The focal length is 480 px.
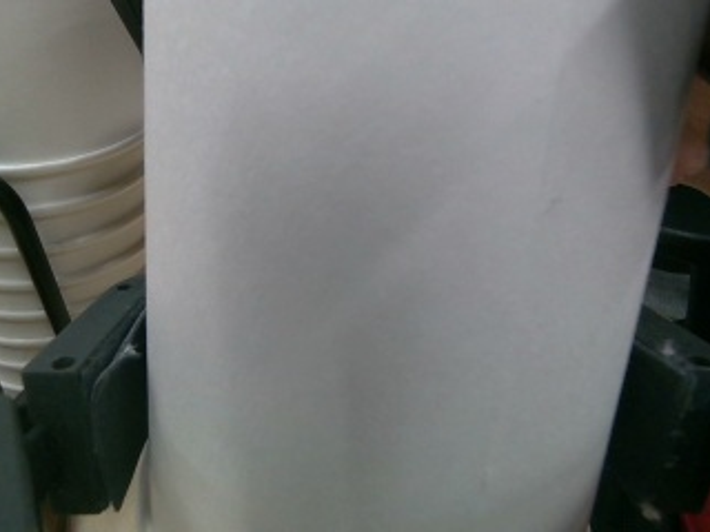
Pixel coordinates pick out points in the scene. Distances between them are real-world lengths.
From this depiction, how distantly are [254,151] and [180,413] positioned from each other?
1.40 inches

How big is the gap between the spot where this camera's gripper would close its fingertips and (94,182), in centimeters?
9.4

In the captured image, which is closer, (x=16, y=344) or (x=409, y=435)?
(x=409, y=435)

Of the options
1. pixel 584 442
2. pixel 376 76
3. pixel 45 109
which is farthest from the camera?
pixel 45 109

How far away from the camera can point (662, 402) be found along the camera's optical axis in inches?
2.66

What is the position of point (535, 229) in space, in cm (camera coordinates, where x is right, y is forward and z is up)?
(1.8, 5.0, 0.4)

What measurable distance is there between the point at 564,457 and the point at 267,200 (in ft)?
0.163

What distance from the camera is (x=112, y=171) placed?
0.150 metres

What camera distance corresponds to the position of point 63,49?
125mm

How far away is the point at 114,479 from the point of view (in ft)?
0.215

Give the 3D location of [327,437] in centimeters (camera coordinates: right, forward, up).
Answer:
(-0.3, 5.6, -2.0)

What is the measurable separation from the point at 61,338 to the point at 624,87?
7.7 cm

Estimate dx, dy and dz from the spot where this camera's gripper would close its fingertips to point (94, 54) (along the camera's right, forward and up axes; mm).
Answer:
(-75, 19, 70)

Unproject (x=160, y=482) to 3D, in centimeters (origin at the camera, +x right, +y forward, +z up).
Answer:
(-2.9, 6.8, -3.2)

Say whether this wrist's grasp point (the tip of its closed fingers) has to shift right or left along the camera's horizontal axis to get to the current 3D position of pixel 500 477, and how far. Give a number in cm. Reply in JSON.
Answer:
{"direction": "right", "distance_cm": 1.9}

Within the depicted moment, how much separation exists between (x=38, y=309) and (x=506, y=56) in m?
0.170

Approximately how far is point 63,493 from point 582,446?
0.071 meters

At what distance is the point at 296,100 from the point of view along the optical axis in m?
0.045

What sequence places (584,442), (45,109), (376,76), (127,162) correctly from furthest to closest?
(127,162)
(45,109)
(584,442)
(376,76)

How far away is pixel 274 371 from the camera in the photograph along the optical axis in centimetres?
5.3

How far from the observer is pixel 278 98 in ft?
0.149

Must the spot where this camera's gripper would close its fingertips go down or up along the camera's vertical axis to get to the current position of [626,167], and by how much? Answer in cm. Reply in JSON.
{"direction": "up", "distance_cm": 1.8}

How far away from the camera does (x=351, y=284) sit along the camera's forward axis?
0.164 feet

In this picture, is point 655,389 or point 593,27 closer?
point 593,27

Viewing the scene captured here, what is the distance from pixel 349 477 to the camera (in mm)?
57

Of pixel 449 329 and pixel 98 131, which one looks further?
pixel 98 131

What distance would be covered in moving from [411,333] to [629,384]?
41mm
